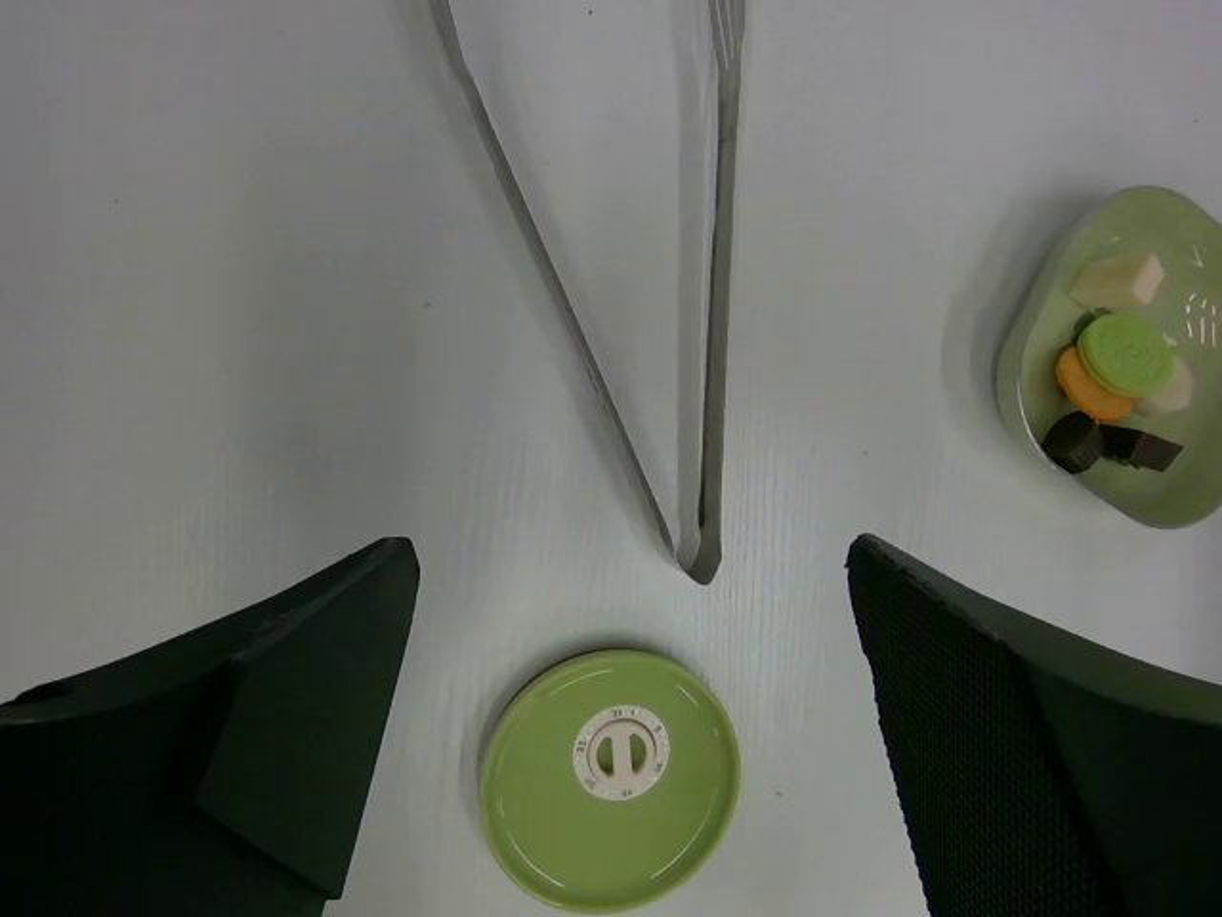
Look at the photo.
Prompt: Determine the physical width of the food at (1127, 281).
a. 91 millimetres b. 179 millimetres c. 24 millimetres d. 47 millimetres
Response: c. 24 millimetres

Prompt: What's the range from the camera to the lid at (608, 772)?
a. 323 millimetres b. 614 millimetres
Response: a. 323 millimetres

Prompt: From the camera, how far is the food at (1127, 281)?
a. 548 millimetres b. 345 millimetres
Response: b. 345 millimetres

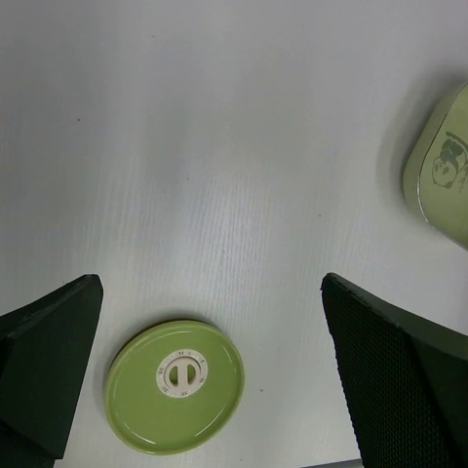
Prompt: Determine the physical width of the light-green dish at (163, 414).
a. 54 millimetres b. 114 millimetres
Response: b. 114 millimetres

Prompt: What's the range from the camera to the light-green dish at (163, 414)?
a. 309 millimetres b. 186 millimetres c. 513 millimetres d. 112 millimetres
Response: a. 309 millimetres

